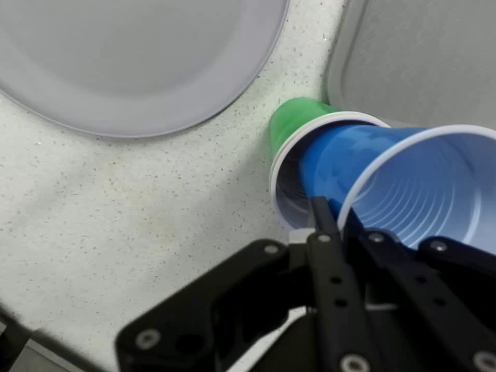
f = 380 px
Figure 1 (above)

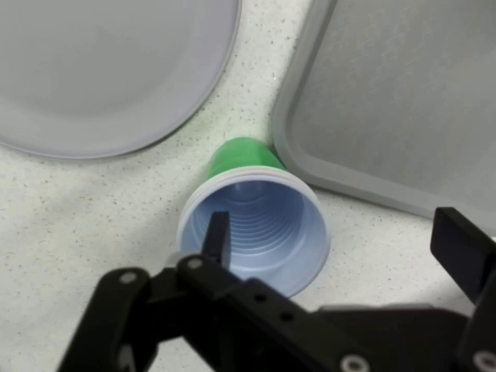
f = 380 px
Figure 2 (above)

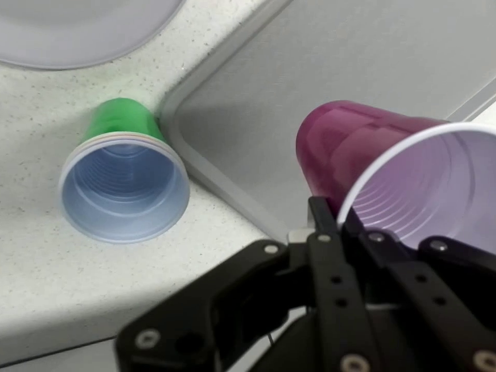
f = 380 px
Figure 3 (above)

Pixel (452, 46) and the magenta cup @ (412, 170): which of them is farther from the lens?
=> pixel (452, 46)
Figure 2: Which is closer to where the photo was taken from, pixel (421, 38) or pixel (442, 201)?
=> pixel (421, 38)
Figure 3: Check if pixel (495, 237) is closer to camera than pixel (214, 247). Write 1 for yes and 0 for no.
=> 1
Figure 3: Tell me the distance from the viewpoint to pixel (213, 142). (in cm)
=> 43.5 cm
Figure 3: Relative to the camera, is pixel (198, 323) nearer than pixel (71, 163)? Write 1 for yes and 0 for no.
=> 1
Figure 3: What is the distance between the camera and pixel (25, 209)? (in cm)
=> 42.3 cm
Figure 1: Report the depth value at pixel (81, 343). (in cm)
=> 45.1 cm
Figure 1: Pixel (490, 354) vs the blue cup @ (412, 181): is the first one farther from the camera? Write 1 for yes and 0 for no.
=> 0
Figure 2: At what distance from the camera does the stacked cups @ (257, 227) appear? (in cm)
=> 29.5 cm
